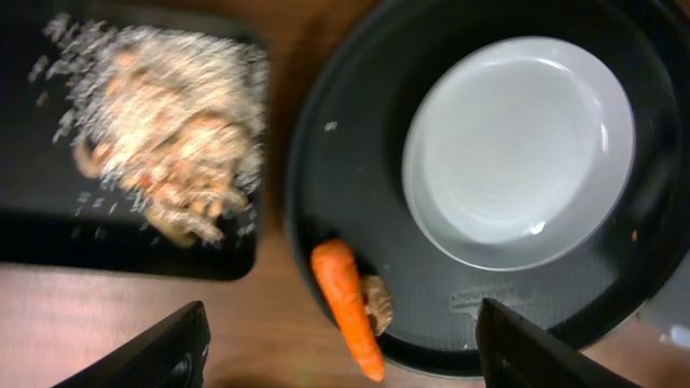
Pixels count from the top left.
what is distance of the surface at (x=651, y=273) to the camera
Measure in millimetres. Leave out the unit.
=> 327
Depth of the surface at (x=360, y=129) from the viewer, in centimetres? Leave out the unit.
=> 28.0
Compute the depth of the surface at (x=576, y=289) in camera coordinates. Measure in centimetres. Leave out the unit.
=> 33.6
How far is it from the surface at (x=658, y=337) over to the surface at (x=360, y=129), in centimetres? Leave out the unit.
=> 38.3
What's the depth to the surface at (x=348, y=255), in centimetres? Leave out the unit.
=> 28.2
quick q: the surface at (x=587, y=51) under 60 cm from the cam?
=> Yes.
